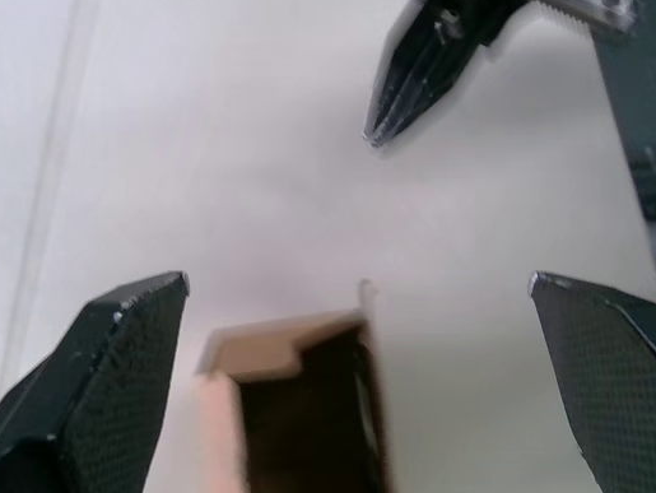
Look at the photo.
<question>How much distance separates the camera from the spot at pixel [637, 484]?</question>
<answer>2.7in.</answer>
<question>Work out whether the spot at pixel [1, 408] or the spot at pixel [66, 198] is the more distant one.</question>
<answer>The spot at pixel [66, 198].</answer>
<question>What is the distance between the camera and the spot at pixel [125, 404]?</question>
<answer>2.7in.</answer>
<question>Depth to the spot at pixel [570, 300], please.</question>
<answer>3.6in.</answer>
